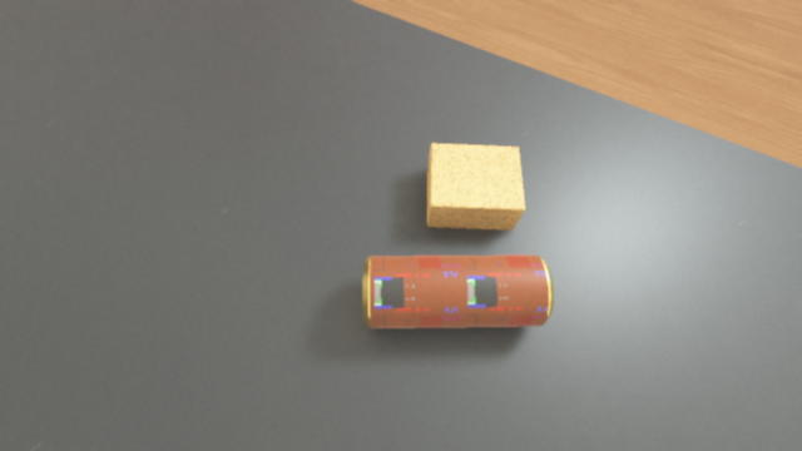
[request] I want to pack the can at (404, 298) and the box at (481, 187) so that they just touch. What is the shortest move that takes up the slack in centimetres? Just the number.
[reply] 3.6
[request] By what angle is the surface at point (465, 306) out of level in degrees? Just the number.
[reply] 41
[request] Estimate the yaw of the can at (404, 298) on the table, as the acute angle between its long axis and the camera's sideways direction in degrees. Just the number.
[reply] 1
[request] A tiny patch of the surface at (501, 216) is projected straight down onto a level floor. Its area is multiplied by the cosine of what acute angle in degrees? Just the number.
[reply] 90
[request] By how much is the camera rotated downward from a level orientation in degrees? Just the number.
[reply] 64
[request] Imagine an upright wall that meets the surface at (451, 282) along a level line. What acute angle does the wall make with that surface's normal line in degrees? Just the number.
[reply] 4
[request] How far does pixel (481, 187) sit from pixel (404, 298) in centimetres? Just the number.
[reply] 11.6
